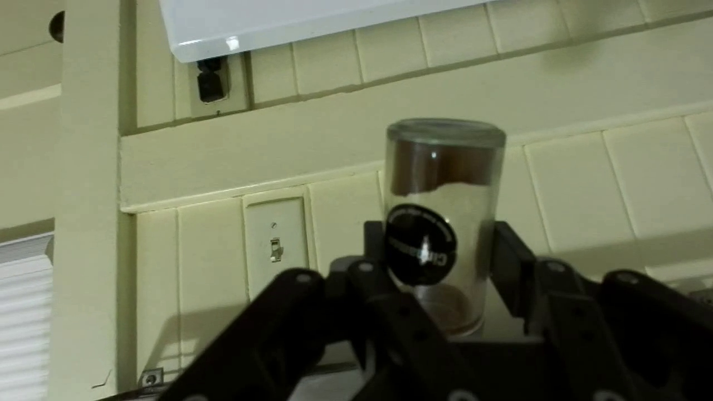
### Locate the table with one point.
No table in view, so I can't say.

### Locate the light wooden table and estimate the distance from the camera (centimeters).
I can't spot any light wooden table.

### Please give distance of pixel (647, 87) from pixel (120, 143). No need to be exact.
61 centimeters

